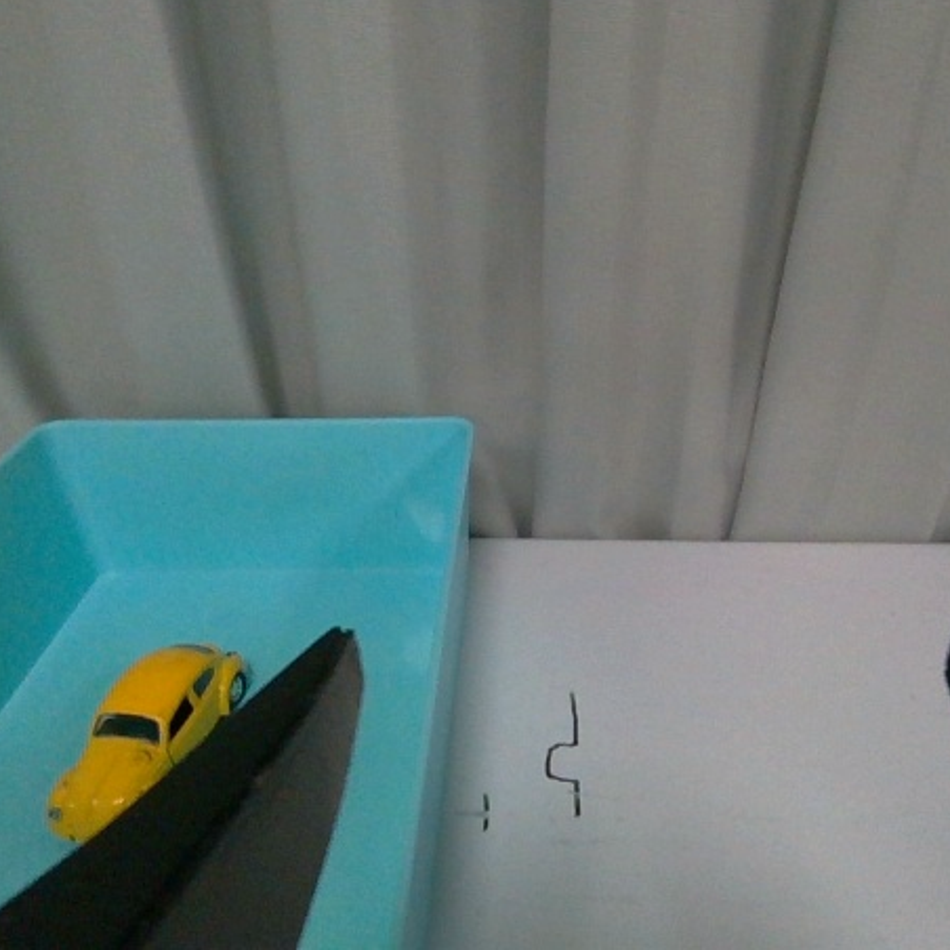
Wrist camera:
- In your own frame, how far and which ways do you need to move to touch the yellow beetle toy seen at column 146, row 738?
- 188 mm left, 214 mm down and 172 mm forward.
